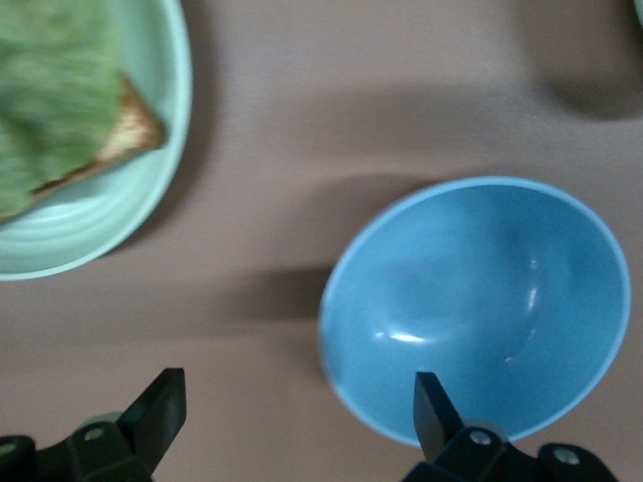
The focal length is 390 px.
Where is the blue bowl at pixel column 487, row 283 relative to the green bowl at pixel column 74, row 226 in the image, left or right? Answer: Right.
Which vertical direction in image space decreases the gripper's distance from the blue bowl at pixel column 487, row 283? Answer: Up.
